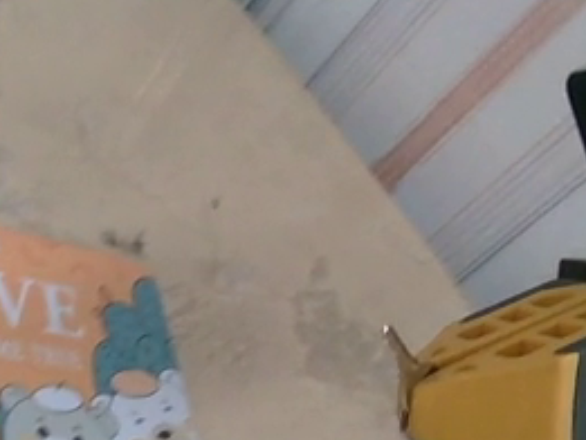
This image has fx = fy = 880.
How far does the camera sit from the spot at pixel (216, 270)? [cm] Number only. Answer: 54.4
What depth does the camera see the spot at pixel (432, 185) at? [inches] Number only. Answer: 32.5
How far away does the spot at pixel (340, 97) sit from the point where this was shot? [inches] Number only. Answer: 34.2
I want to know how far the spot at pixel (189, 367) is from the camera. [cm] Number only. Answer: 47.1
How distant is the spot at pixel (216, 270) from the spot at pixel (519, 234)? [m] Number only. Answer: 0.338
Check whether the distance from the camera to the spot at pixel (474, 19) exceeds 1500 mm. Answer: no
